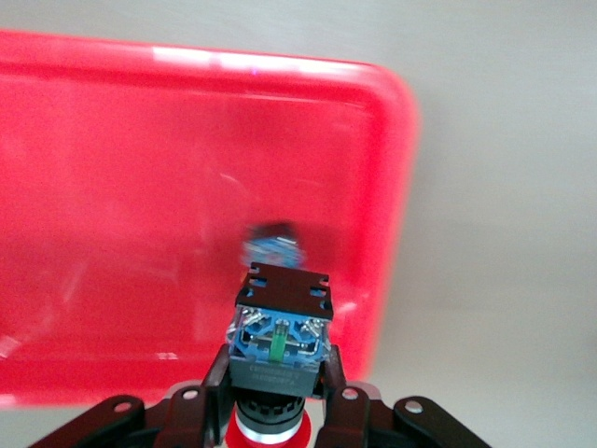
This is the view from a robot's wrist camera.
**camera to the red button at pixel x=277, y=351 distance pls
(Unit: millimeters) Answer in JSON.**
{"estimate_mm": 142}

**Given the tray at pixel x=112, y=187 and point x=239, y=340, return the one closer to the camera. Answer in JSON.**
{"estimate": "point x=239, y=340"}

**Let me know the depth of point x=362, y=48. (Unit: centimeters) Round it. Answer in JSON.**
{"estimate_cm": 23}

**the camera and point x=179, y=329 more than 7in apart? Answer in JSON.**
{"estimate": true}

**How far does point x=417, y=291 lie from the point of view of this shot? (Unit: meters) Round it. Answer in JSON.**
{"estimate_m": 0.32}

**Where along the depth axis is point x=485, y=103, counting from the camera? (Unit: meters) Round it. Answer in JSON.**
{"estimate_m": 0.25}

